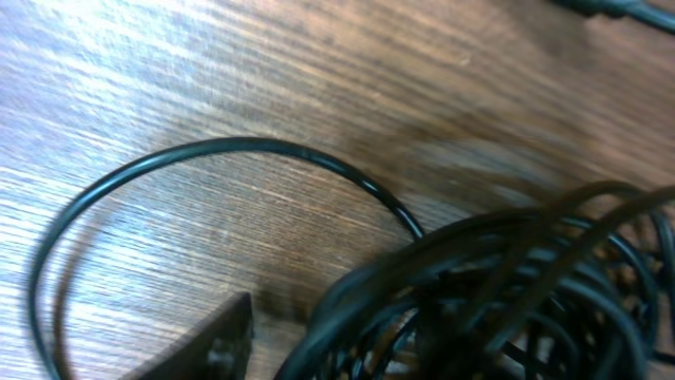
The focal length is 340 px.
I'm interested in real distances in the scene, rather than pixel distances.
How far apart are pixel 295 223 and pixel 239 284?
25mm

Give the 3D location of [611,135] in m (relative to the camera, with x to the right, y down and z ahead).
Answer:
(0.078, -0.016, 0.097)

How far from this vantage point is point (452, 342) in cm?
6.7

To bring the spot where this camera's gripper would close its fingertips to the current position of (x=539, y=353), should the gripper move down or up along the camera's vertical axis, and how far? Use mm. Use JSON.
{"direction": "down", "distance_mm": 19}

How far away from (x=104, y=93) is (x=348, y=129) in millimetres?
60

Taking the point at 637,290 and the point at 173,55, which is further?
the point at 637,290

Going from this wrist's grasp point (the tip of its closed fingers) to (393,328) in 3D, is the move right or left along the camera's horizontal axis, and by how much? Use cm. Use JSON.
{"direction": "right", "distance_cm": 1.9}

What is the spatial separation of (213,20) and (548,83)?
87mm

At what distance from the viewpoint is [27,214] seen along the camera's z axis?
3.49 inches

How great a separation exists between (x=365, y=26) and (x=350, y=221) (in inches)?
1.99

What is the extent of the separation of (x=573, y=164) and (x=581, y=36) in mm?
34

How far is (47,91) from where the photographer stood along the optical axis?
0.265ft

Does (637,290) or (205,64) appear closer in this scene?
(205,64)

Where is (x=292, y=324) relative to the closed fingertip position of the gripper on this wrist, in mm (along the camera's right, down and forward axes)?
(-13, 8, 10)

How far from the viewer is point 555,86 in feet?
0.299

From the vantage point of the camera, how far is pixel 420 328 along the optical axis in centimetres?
8.3

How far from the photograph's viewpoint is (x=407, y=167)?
94 mm

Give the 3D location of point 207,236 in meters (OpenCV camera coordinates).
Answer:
(-0.036, 0.013, 0.095)

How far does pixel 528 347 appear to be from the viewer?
110 mm

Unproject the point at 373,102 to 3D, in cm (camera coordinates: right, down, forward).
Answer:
(0.9, -2.3, 8.8)

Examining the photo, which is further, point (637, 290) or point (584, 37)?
point (637, 290)

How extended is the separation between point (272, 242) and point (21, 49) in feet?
0.243

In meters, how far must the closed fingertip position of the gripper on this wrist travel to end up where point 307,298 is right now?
0.011

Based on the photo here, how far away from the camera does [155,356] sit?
0.342 feet

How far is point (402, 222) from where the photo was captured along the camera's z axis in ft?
0.323
